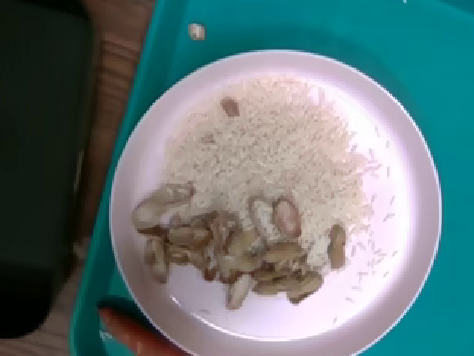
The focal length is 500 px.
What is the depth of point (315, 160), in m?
0.28
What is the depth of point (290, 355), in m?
0.30
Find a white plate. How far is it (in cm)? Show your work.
Position in the image: (277, 338)
Edges: (111, 212), (439, 212)
Size in the image = 439 − 111 = 328 px
Real size ≈ 18.7 cm
Distance from the camera = focal length × real size / size in the image = 500 × 18.7 / 328 = 28.5 cm
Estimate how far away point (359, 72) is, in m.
0.27
